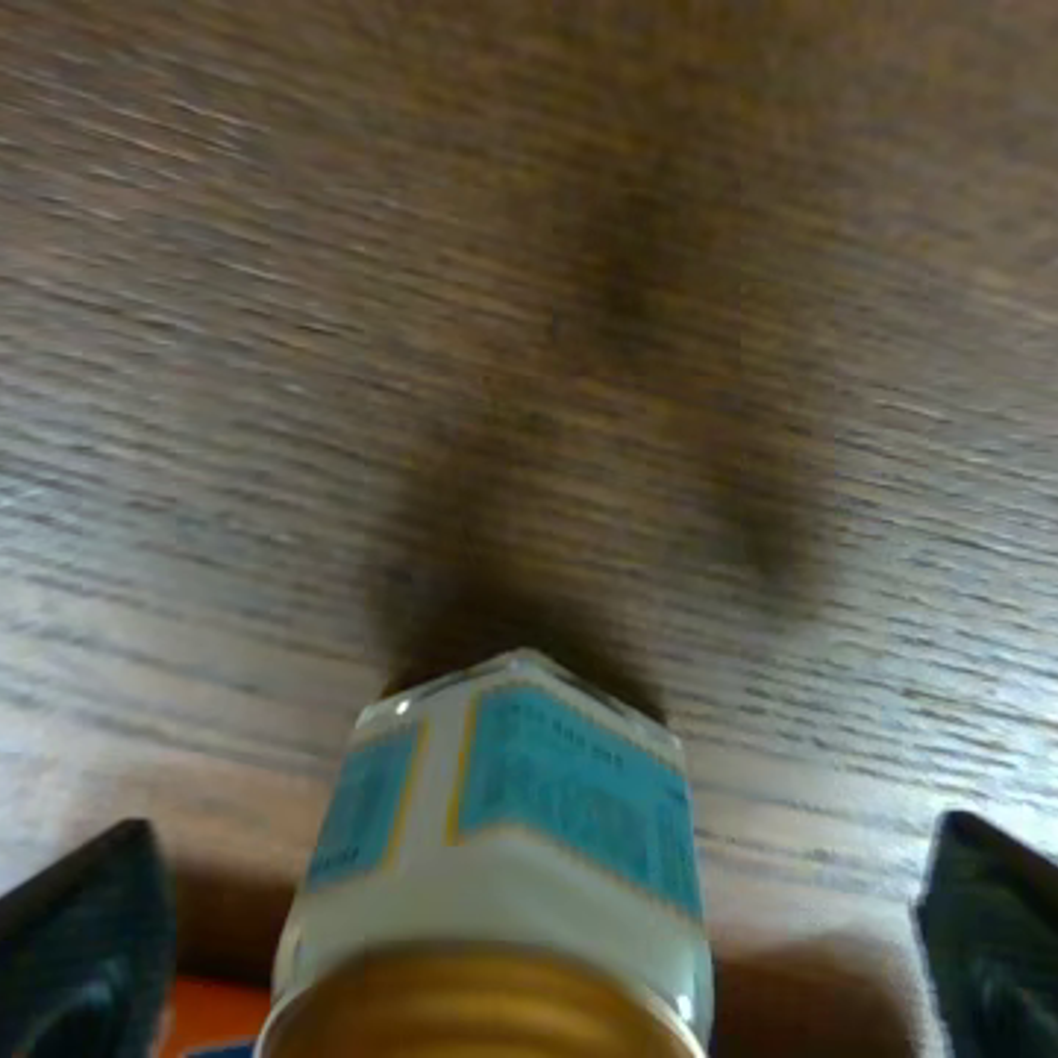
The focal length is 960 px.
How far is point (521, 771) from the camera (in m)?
0.091
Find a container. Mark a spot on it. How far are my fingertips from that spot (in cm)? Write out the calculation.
Where the fingertips would meet: pixel (548, 868), depth: about 9.5 cm
Container: pixel (498, 909), depth: about 7.8 cm
Forward = object depth - fingertip depth = 7.8 - 9.5 = -1.7 cm
Right of the fingertips: about -0.4 cm
Down from the fingertips: about -0.3 cm
Straight-line distance = sqrt(forward^2 + right^2 + down^2) = sqrt((-1.7)^2 + (-0.4)^2 + (-0.3)^2) = 1.8 cm
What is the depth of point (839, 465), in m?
0.102
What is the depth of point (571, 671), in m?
0.113
